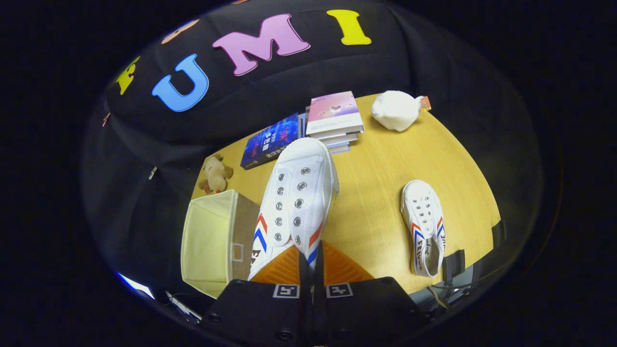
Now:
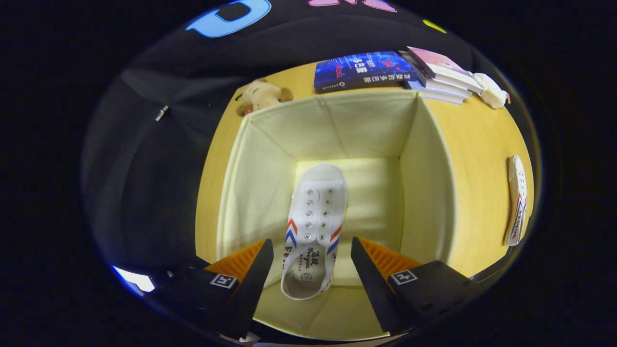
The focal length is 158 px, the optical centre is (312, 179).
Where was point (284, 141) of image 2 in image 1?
[211, 211]
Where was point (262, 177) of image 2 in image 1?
[201, 229]
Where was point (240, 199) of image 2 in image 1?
[190, 237]
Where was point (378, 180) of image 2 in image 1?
hidden
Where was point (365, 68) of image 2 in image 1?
[268, 145]
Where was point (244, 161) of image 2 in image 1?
[190, 222]
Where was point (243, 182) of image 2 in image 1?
[191, 231]
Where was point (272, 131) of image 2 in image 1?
[203, 207]
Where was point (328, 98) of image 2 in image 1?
[209, 197]
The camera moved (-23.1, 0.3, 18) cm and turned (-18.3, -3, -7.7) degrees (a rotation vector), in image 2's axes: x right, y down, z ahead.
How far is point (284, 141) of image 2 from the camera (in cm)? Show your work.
Match in image 1: (211, 211)
Lens distortion: too large to triangulate
Depth ≈ 22.0 cm
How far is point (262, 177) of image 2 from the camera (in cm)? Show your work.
Match in image 1: (201, 229)
Lens distortion: too large to triangulate
Depth ≈ 19.0 cm
